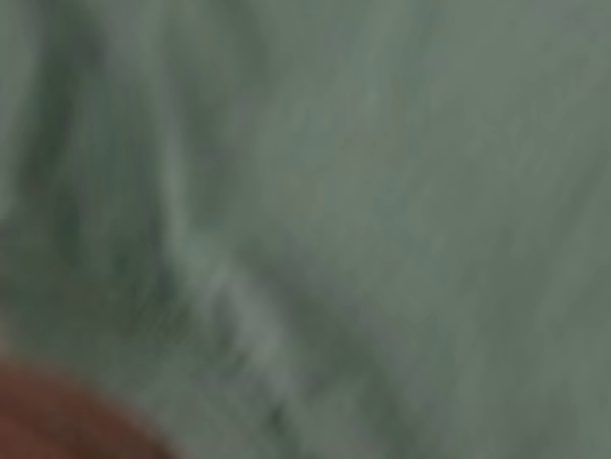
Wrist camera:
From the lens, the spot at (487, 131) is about 29 cm away.
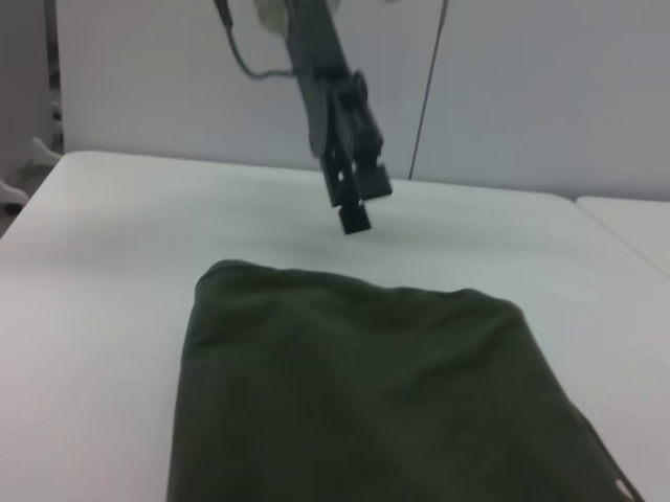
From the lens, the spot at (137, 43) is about 71 cm away.
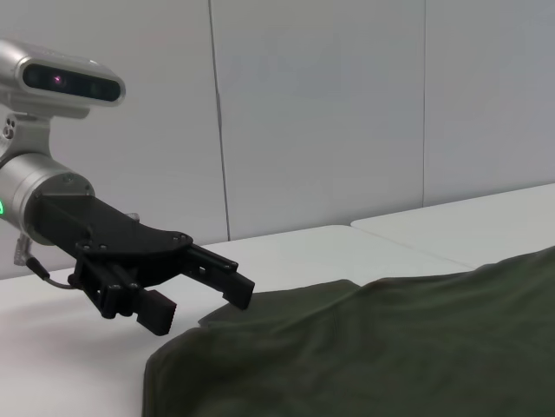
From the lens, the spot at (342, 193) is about 94 cm away.
